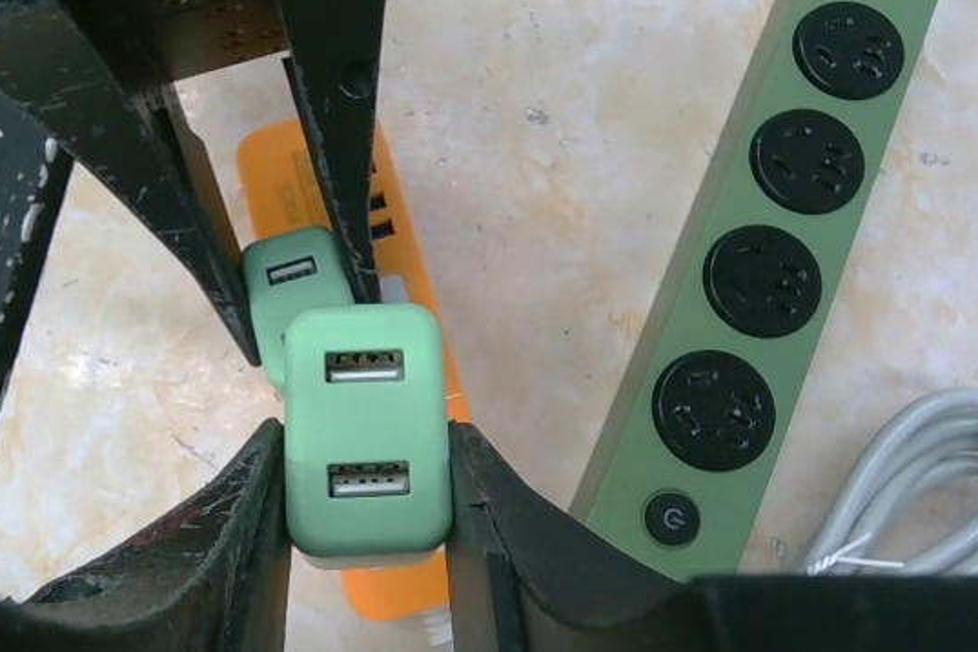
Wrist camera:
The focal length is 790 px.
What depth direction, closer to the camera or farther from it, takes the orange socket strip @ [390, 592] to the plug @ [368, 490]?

closer

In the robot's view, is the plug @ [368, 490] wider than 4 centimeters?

No.

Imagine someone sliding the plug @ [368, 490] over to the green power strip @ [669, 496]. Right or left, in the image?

right

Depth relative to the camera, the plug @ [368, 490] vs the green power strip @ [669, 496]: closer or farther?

closer

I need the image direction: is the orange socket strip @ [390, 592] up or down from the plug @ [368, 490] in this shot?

down

